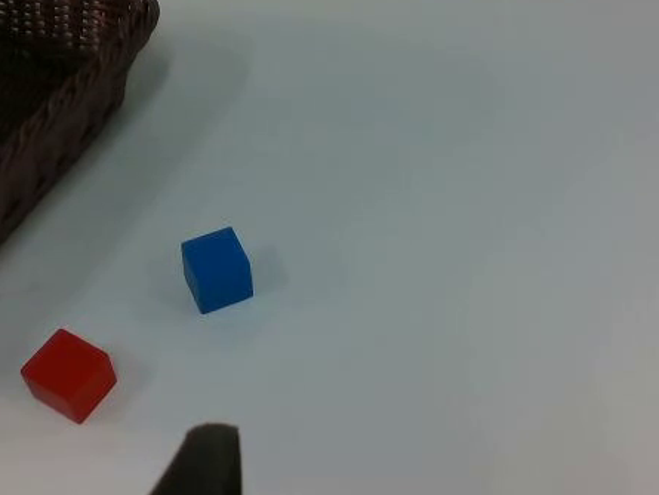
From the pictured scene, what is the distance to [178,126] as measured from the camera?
1.843 ft

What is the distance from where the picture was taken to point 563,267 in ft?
1.62

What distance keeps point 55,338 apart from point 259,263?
0.392 ft

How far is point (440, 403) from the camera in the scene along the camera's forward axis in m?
0.44

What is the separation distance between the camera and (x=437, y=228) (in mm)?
511

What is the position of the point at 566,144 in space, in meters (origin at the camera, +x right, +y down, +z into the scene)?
(0.142, -0.062, 0.555)

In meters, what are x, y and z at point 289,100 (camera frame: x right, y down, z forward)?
(-0.026, -0.095, 0.579)

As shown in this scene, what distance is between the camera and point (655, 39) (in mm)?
619

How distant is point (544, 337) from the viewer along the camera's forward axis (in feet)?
1.53

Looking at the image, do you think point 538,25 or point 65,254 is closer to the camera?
point 65,254

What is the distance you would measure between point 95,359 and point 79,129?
5.73 inches

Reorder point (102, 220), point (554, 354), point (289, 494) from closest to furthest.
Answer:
point (289, 494) < point (554, 354) < point (102, 220)

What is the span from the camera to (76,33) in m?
0.56

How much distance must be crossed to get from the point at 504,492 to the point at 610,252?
15.8 centimetres

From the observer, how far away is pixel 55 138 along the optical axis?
1.552 ft

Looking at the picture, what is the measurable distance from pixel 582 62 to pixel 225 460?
0.55 metres

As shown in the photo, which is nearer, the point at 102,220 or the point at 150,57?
the point at 102,220

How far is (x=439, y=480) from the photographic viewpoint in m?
0.41

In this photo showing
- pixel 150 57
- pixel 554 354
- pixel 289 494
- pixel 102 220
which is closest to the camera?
pixel 289 494

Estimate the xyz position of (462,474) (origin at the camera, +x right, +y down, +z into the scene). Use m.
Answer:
(0.060, 0.103, 0.417)

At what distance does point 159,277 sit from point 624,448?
0.810ft

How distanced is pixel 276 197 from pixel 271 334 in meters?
0.10

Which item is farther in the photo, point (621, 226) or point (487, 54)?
point (487, 54)
